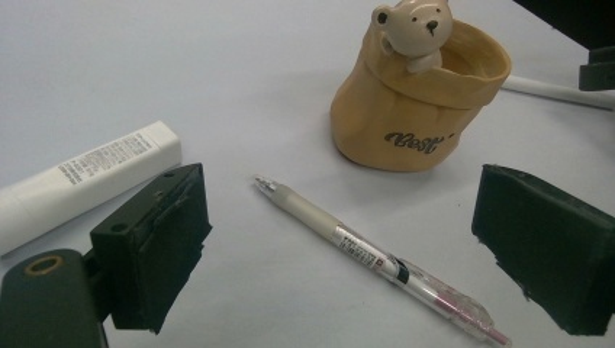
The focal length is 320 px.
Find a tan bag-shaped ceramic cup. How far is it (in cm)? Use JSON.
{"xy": [417, 102], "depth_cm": 16.0}
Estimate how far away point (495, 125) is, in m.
0.266
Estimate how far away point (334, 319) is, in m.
0.143
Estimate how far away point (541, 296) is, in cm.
7.4
